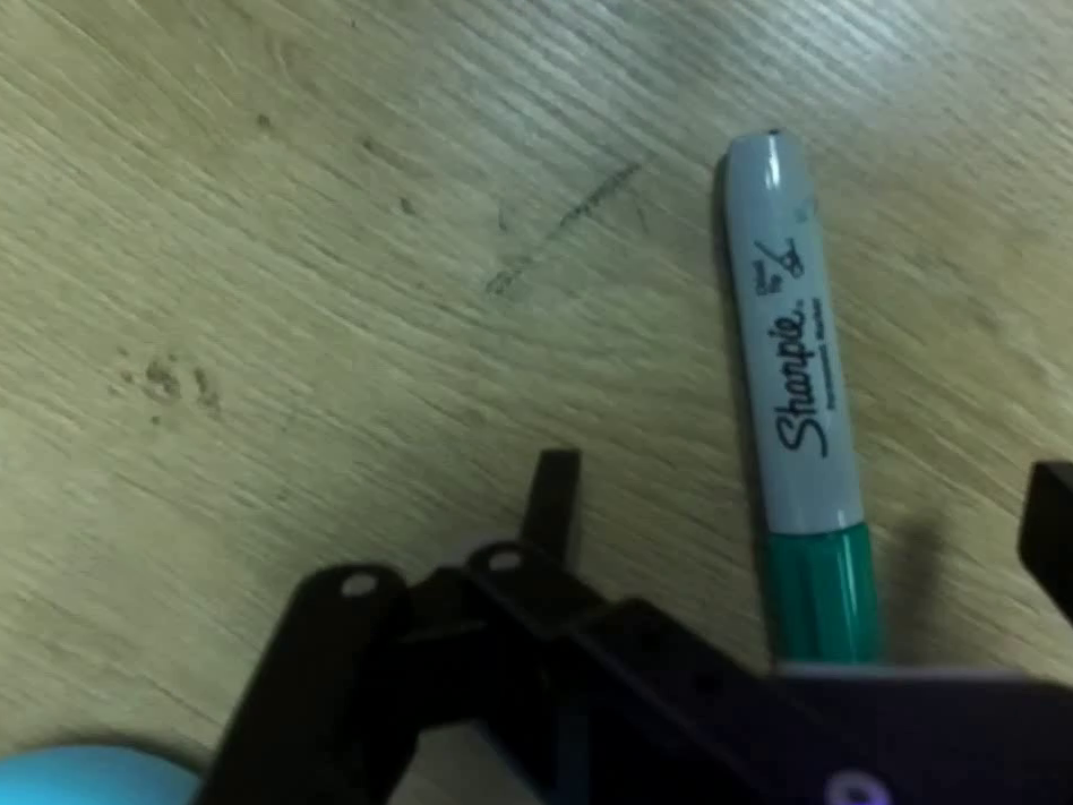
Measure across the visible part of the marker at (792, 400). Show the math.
Physical size ≈ 2.0 cm
Edges: (746, 406), (843, 395)
Size in the image = √((843 − 746)² + (406 − 395)²) = 98 px
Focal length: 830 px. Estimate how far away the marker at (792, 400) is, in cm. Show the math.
Depth = focal length × physical size / size in the image = 830 × 2.0 / 98 = 16.9 cm
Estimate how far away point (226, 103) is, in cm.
17.7
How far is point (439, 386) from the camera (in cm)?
18.5
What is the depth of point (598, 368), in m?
0.185
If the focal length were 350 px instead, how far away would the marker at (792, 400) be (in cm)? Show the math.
Depth = focal length × physical size / size in the image = 350 × 2.0 / 98 = 7.1 cm
